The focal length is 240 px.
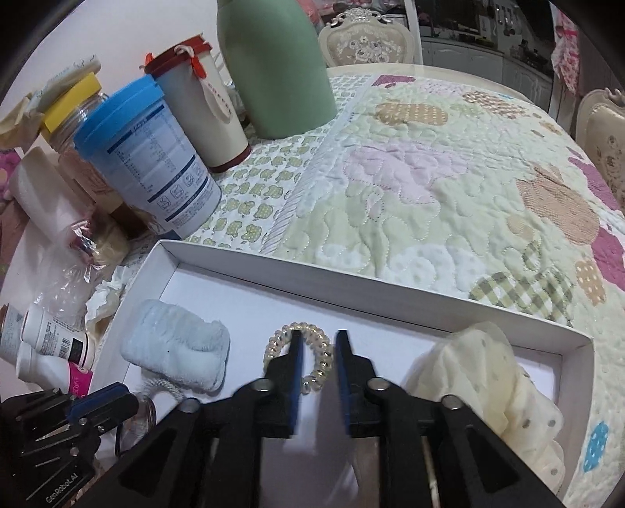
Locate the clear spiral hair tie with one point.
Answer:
(309, 352)

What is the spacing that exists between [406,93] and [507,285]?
1.237 feet

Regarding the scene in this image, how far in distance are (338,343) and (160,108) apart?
0.24 meters

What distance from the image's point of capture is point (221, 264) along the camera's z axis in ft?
0.56

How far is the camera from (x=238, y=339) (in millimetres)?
153

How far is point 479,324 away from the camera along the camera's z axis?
9.9 cm

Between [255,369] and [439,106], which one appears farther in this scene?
[439,106]

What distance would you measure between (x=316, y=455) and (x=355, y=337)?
0.237 ft

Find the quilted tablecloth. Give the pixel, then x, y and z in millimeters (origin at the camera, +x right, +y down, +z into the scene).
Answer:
(430, 176), at (106, -93, 189)

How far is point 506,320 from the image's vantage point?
0.304 feet

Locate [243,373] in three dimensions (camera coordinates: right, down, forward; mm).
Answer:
(-45, 61, 140)

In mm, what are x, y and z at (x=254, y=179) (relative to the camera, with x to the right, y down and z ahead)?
(-67, -109, 247)

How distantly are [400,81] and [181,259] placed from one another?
0.51 meters

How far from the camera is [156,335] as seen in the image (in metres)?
0.13

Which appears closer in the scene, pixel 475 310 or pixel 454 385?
pixel 454 385

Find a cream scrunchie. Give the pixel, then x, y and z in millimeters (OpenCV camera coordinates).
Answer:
(488,375), at (73, 41, 75)

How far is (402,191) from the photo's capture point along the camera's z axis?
0.19 m

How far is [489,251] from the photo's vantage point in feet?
0.46

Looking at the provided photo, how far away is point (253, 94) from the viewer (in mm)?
238

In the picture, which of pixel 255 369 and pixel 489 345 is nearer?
pixel 489 345
